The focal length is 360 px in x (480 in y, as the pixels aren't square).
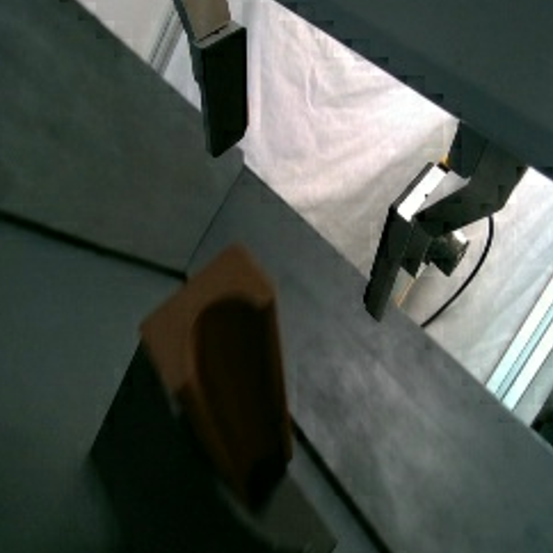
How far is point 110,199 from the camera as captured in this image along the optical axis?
406 mm

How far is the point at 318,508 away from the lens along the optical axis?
0.316 metres

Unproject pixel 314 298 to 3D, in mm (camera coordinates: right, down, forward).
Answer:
(51, 22, 485)

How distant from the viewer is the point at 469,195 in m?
0.093

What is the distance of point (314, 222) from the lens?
640 mm

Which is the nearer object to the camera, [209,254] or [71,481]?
[71,481]

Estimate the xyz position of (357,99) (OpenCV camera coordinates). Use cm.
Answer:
(15.3, -25.1, 67.6)

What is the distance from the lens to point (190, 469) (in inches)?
6.72

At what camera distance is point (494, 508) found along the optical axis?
351 mm

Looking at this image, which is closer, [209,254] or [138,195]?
[138,195]

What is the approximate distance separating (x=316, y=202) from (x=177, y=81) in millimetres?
510

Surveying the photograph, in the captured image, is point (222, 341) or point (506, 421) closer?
point (222, 341)

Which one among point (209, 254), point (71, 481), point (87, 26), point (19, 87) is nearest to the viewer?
point (71, 481)

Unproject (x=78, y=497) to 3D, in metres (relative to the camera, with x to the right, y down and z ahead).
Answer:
(-0.103, 0.086, 0.182)

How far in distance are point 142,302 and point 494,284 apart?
48.1 centimetres

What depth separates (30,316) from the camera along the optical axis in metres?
0.254

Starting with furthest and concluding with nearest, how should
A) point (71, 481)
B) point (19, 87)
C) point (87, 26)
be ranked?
point (87, 26) → point (19, 87) → point (71, 481)

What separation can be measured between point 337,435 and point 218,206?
328 mm

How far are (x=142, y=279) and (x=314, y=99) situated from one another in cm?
45.9

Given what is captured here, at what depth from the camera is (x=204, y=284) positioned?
14.1 centimetres

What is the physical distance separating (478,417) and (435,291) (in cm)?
19.4

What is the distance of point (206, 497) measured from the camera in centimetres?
16.4

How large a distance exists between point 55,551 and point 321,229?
0.531 metres
